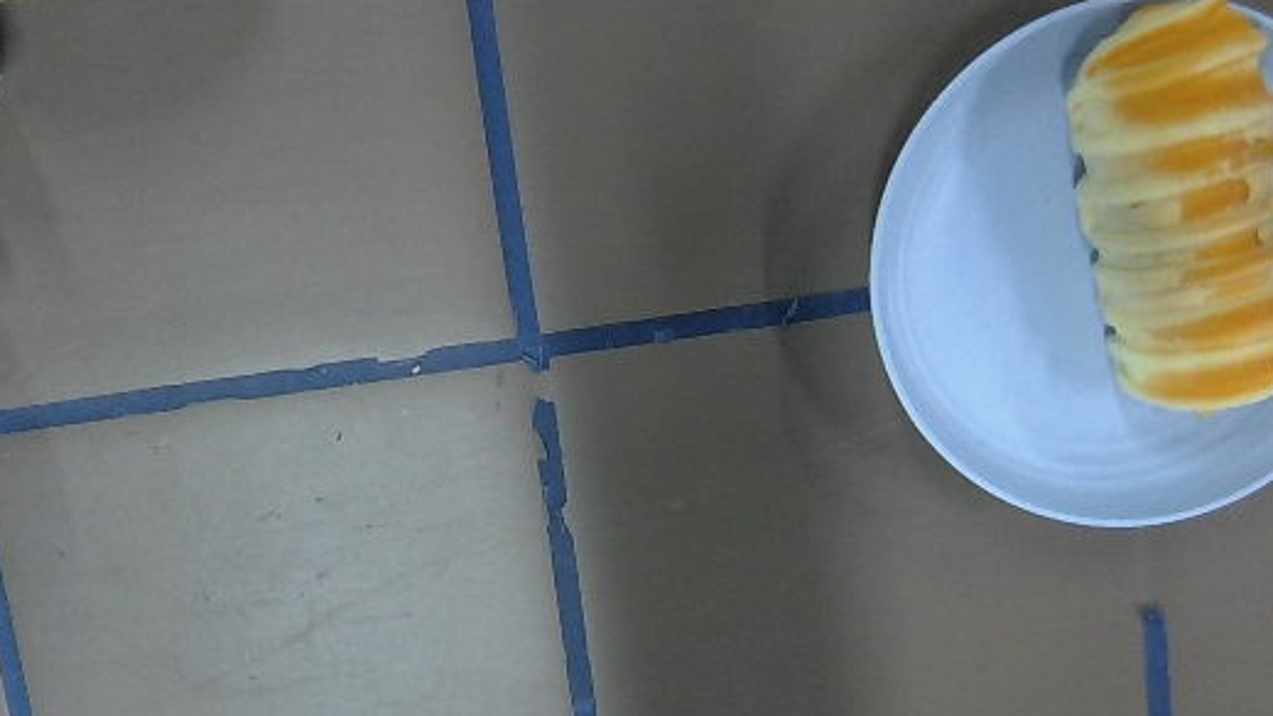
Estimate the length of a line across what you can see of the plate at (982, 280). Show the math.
Physical span ≈ 19.1 cm
Opposite edges: (1001, 43), (1119, 526)
Apparent span = √((1119 − 1001)² + (526 − 43)²) = 497 px
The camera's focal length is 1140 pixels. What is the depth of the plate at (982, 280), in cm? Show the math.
Depth = focal length × physical span / apparent span = 1140 × 19.1 / 497 = 43.8 cm
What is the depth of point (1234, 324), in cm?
40.6
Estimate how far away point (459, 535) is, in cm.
47.5
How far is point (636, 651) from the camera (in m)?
0.481
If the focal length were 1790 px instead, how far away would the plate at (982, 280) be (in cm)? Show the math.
Depth = focal length × physical span / apparent span = 1790 × 19.1 / 497 = 68.8 cm
